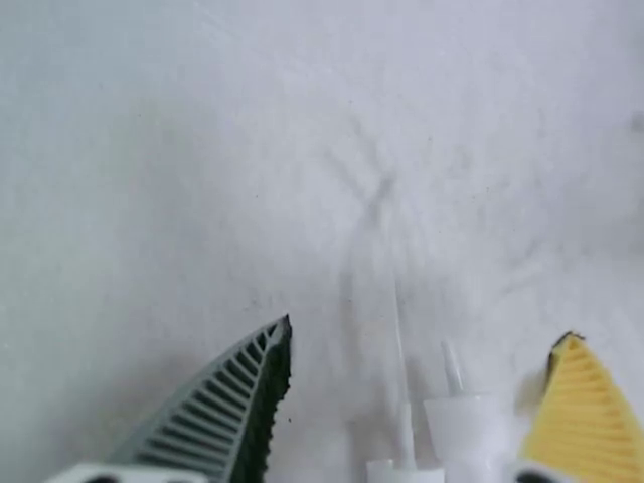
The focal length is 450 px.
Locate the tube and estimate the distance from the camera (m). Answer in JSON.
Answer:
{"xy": [406, 441], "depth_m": 0.159}

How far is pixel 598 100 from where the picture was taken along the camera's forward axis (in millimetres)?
203

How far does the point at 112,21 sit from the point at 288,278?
164 millimetres

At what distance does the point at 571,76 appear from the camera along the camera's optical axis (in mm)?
209

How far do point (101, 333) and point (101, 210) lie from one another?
53 millimetres

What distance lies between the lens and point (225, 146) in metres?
0.20

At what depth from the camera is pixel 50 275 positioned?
7.44 inches

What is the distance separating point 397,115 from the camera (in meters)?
0.21

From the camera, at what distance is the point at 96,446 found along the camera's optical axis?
0.540 feet

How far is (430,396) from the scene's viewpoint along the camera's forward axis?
0.16 m

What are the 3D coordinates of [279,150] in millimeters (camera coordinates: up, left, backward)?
(42, 20, -202)

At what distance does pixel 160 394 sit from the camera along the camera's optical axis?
169 mm

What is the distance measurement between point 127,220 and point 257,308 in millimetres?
69

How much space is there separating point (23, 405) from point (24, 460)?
0.065ft

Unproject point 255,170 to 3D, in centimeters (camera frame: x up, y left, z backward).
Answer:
(3.3, 3.0, -19.9)
